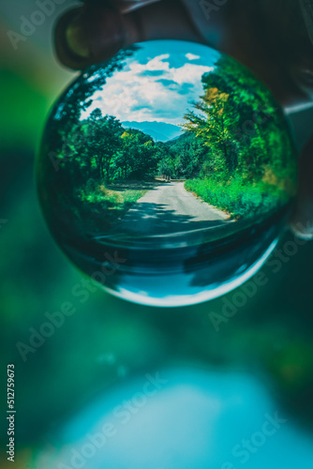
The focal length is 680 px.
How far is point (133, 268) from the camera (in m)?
0.216
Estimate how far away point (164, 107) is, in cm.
20.5
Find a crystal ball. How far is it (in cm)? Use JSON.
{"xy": [168, 173], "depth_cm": 21.4}
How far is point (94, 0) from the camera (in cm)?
21.1
